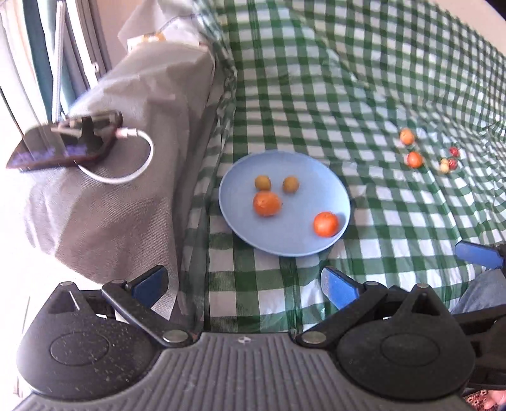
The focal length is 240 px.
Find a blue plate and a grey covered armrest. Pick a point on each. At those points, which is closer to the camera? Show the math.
Blue plate: pixel (240, 177), depth ≈ 36.7 cm
Grey covered armrest: pixel (133, 164), depth ≈ 20.9 cm
Compare the depths: 20.9 < 36.7
Closer: grey covered armrest
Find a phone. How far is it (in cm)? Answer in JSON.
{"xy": [63, 145], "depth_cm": 18.5}
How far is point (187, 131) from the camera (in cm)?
34.3
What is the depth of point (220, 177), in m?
0.376
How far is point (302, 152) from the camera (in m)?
0.439
